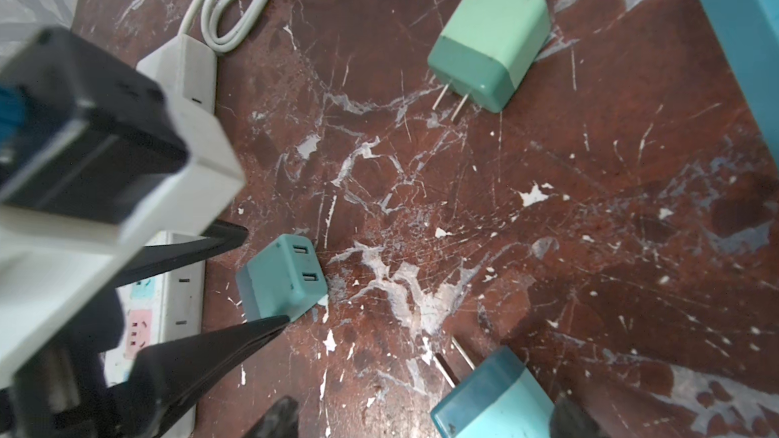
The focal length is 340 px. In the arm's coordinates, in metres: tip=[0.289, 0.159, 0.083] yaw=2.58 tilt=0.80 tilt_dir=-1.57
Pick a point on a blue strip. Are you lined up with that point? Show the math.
Blue strip: pixel (774, 21)
Where the gripper would land if lowered straight down: (475, 373)
Error right in the picture ≈ 0.101 m
Error up in the picture ≈ 0.107 m
Picture right, in the arm's axes = (cos(yaw), sin(yaw)) = (cos(2.58), sin(2.58)) = (-0.846, 0.533)
Picture up, in the arm's axes = (-sin(yaw), cos(yaw)) = (-0.533, -0.846)
Move = error right × picture right + error up × picture up = 0.101 × (-0.846, 0.533) + 0.107 × (-0.533, -0.846) = (-0.142, -0.037) m
Goal = tip + move = (0.289, 0.159) + (-0.142, -0.037) = (0.147, 0.122) m
Length of the move = √((-0.142)² + (-0.037)²) = 0.147 m
Lined up (within 0.02 m)? 0.147 ≥ 0.02, so no
